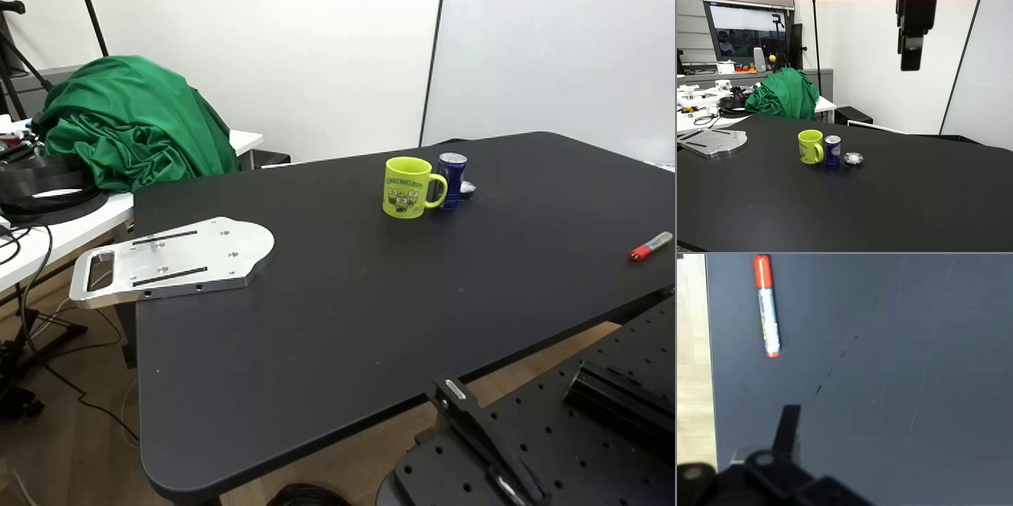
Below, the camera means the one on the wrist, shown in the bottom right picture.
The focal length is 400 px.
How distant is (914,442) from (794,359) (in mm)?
246

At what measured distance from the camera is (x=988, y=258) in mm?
544

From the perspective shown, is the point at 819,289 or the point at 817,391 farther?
the point at 817,391

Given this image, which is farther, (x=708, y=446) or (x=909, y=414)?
(x=708, y=446)

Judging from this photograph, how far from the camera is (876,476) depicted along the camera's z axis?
0.675 metres

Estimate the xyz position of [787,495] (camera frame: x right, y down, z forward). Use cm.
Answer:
(-1.4, 2.7, 9.5)

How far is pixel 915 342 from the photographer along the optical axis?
0.580 meters

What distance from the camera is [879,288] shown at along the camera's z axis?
0.535 metres

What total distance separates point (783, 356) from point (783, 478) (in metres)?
0.455

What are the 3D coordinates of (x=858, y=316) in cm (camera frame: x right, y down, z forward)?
(1.8, -8.6, 54.7)

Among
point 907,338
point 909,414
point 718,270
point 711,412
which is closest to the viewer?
point 718,270

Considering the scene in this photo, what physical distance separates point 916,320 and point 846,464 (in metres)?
0.256

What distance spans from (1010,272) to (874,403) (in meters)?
0.266

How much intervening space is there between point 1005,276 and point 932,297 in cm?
10.5

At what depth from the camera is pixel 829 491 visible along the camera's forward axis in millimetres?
94

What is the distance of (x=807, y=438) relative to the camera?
0.617 m

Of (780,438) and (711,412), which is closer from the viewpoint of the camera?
(780,438)

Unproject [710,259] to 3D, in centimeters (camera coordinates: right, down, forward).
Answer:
(-16.3, -14.6, 48.1)

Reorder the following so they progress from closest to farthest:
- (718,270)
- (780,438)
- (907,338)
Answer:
(780,438) → (718,270) → (907,338)

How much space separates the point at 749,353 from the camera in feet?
1.775

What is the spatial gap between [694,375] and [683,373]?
0.108 ft

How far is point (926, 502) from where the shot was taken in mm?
720

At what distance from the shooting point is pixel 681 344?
1.258 metres
